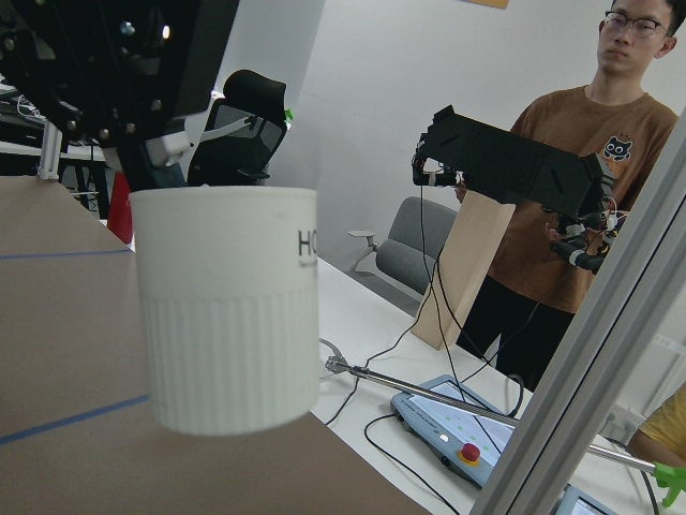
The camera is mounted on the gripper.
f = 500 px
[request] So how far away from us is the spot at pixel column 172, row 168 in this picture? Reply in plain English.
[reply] In this image, the depth of the spot at pixel column 172, row 168 is roughly 0.252 m.
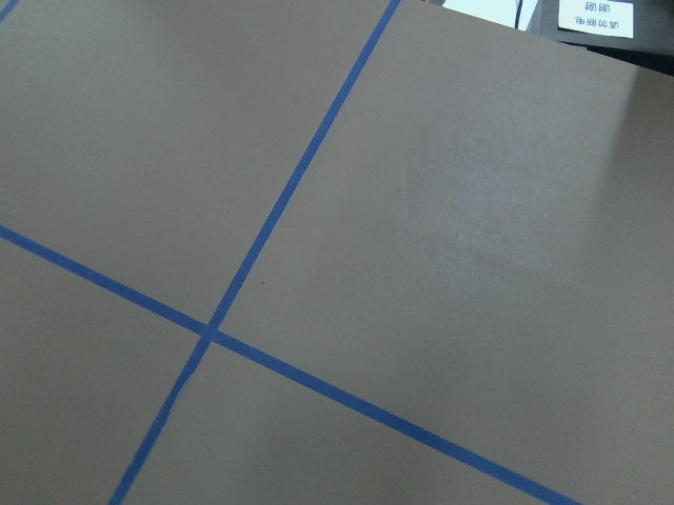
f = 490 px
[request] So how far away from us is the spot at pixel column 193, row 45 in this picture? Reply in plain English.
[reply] In this image, the depth of the spot at pixel column 193, row 45 is roughly 0.512 m.
